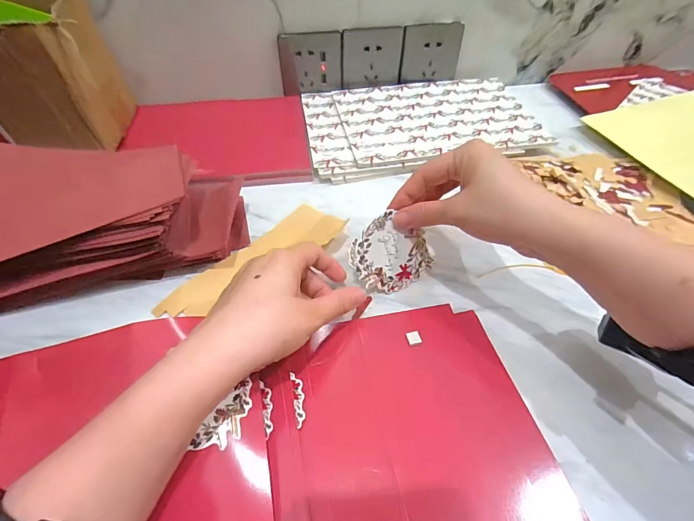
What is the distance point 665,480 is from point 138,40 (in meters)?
0.680

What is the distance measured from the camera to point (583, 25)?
0.542m

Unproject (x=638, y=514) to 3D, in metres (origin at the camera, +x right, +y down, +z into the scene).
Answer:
(0.193, 0.168, 0.243)

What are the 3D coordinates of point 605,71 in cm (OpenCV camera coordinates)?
(42.4, -31.0, 60.4)

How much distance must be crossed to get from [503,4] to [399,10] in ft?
0.482

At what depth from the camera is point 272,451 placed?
0.246 meters

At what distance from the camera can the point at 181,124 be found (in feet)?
1.647

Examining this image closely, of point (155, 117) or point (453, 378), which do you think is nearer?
point (453, 378)

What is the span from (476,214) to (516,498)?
7.57 inches

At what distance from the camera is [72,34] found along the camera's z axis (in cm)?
36.0

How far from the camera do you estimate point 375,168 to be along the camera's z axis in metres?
0.433

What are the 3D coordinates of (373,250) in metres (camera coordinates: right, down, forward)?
(0.024, -0.009, 0.326)

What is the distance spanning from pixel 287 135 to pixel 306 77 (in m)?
0.091

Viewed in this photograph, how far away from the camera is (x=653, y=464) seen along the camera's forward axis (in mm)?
257

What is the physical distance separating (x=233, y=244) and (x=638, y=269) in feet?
1.070

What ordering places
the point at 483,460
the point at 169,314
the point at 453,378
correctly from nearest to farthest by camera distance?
the point at 483,460
the point at 453,378
the point at 169,314

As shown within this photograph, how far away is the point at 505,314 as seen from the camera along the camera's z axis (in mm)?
329

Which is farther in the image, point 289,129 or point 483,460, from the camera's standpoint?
point 289,129

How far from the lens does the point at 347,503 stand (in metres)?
0.238

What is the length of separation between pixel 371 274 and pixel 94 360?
22.3 centimetres

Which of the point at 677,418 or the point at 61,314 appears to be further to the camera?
the point at 61,314

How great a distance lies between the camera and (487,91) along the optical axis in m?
0.539

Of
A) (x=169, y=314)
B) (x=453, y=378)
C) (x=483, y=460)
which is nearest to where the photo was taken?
(x=483, y=460)
